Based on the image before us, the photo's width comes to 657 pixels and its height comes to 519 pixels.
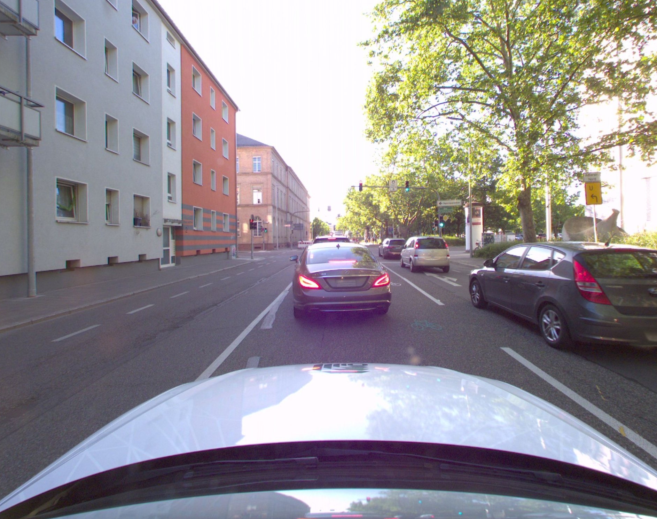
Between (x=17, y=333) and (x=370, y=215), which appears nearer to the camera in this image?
(x=17, y=333)

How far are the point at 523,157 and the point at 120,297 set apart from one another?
16.0m

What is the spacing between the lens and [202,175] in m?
20.9

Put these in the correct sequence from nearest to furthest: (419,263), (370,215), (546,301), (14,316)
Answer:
1. (546,301)
2. (14,316)
3. (419,263)
4. (370,215)

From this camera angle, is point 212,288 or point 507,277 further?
point 212,288

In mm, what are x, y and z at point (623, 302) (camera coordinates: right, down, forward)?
(3531, 503, 4017)

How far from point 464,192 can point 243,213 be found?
34670 mm

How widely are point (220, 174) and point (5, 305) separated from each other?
17.3 metres

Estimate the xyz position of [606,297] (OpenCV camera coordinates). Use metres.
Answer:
(3.45, 0.45, 4.15)

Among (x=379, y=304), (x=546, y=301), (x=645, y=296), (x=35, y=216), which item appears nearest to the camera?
(x=645, y=296)

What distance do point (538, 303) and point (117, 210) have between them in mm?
14081

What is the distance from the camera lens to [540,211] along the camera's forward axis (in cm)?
5149

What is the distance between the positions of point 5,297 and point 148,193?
23.6 ft

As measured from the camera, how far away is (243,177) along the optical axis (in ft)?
145

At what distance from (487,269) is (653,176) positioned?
25812mm

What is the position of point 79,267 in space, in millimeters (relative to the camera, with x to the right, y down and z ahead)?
(-8237, 228, 11406)

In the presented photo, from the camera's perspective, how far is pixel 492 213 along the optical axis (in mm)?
50920

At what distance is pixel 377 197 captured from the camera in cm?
5319

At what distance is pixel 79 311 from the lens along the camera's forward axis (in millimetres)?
8234

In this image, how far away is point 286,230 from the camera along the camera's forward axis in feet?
185

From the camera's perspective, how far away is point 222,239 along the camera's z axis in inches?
963

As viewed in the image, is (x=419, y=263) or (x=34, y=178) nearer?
(x=34, y=178)

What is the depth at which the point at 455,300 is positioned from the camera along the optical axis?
8.05 m
